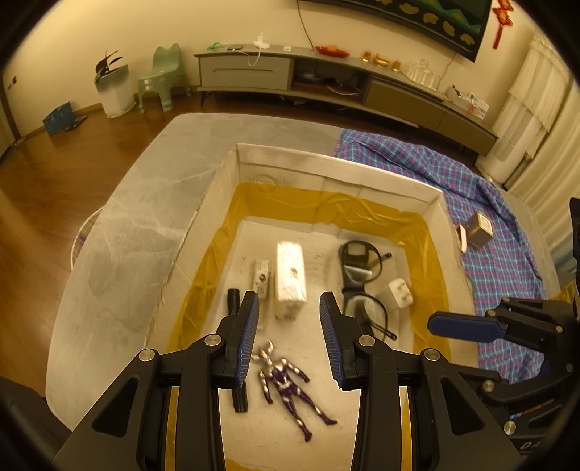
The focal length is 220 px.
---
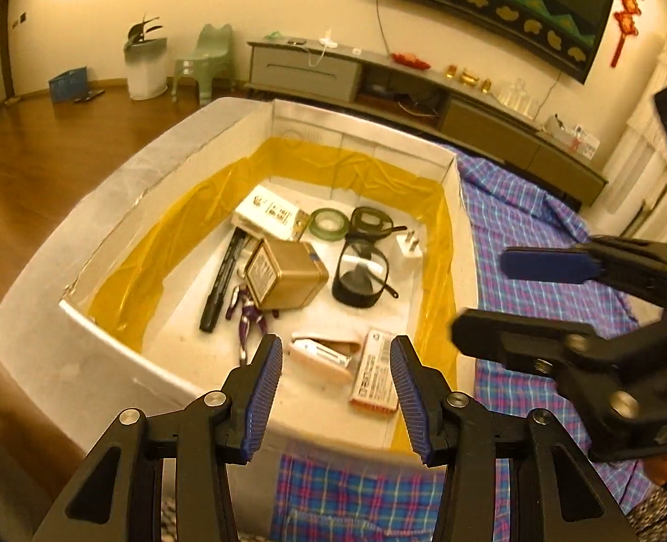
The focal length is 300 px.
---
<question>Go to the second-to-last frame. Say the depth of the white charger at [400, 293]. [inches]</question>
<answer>About 8.3 inches.</answer>
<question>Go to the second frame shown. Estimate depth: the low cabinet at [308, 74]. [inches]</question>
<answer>52.0 inches, roughly.</answer>
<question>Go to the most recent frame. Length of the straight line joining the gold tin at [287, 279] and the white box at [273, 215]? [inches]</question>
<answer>Just about 3.8 inches.</answer>
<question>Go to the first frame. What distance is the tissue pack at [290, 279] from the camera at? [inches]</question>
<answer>Estimated at 7.0 inches.</answer>
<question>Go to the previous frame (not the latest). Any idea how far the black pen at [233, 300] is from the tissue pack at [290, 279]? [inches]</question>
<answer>3.2 inches</answer>
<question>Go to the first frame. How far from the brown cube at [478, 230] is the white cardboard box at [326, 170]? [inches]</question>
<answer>Roughly 12.2 inches.</answer>
